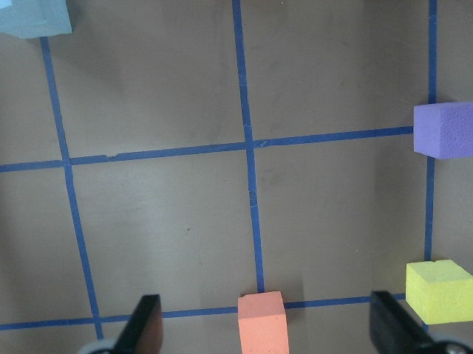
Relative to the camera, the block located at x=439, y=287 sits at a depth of 43 cm.
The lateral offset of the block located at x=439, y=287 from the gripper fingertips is 24 cm right.
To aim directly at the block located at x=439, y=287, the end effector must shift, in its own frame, down.
